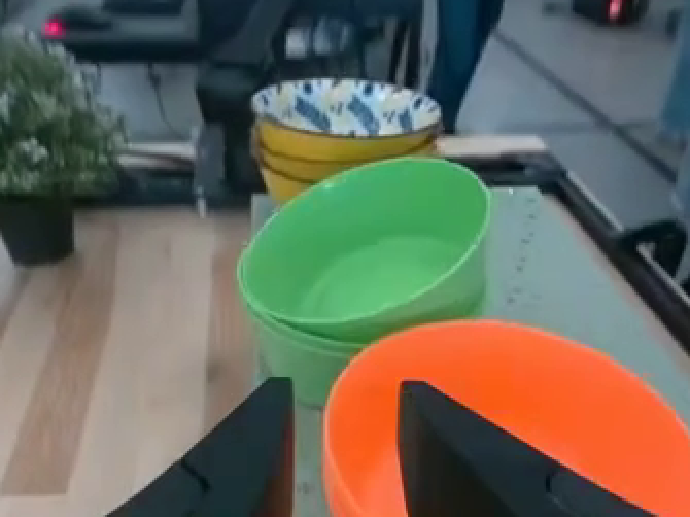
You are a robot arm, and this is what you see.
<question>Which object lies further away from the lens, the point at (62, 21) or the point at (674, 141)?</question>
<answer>the point at (674, 141)</answer>
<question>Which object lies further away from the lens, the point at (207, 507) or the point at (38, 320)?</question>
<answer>the point at (38, 320)</answer>
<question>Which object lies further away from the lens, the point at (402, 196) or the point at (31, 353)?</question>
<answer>the point at (31, 353)</answer>
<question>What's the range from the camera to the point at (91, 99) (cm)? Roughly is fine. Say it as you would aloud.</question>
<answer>sixty centimetres</answer>
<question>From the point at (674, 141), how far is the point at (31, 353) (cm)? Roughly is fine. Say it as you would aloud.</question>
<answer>three hundred twenty-one centimetres</answer>
